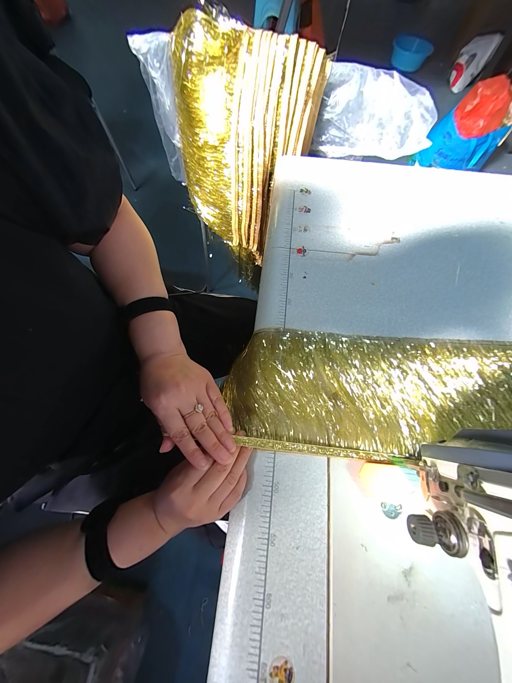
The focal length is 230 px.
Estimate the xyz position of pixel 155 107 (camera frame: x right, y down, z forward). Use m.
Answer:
(-0.250, -0.581, 0.563)

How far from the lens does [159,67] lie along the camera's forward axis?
46.6 centimetres

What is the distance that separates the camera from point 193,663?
2.324ft

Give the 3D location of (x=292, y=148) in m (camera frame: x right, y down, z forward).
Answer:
(0.077, -0.410, 0.482)

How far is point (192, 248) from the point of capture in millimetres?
1708

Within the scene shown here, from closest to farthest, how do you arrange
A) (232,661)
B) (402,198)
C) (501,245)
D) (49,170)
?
(49,170)
(232,661)
(501,245)
(402,198)

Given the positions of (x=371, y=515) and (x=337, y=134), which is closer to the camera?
(x=371, y=515)

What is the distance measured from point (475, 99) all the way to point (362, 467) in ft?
7.086

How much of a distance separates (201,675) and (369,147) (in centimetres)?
151.7

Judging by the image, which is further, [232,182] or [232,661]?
[232,182]

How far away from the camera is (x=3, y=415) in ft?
1.028

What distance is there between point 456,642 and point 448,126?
2.217 metres

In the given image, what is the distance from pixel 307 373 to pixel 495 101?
7.018 feet

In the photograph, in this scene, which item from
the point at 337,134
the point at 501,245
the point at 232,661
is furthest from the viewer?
the point at 337,134

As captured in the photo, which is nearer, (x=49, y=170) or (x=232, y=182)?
(x=49, y=170)

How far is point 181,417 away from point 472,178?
0.729 meters

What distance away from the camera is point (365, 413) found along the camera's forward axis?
0.987ft

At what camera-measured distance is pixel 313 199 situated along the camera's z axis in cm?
44.6

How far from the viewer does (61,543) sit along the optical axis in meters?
0.247

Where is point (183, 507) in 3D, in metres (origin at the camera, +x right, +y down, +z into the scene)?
(-0.074, 0.171, 0.232)

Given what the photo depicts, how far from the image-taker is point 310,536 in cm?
25.3

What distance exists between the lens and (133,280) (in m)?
0.298

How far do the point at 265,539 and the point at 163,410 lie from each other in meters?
0.183
